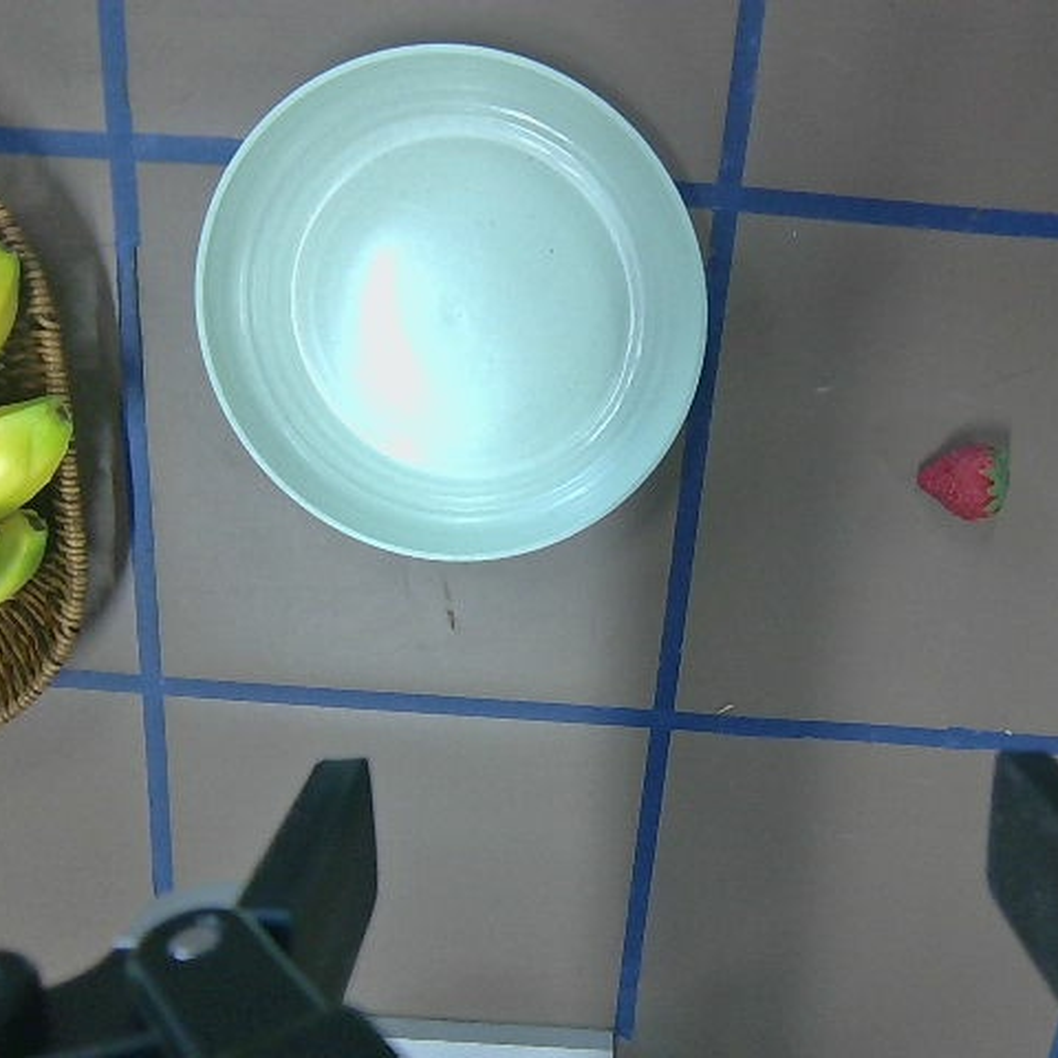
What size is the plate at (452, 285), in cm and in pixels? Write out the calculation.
Physical size ≈ 19.8 cm
Edges: (450, 45), (450, 558)
Apparent size = 558 - 45 = 513 px
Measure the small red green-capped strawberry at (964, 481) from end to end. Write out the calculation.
Physical size ≈ 3.7 cm
Edges: (918, 481), (1008, 481)
Apparent size = 1008 - 918 = 90 px
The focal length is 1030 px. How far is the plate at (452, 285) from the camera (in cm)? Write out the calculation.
Depth = focal length * physical size / apparent size = 1030 * 19.8 / 513 = 39.8 cm
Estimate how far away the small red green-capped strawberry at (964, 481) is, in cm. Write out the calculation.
Depth = focal length * physical size / apparent size = 1030 * 3.7 / 90 = 42.3 cm
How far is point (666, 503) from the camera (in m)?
0.454
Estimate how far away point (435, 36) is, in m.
0.391
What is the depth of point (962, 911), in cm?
53.3
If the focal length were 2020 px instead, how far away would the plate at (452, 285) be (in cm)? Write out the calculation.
Depth = focal length * physical size / apparent size = 2020 * 19.8 / 513 = 78.0 cm
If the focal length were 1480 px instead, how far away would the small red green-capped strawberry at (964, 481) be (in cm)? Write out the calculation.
Depth = focal length * physical size / apparent size = 1480 * 3.7 / 90 = 60.8 cm
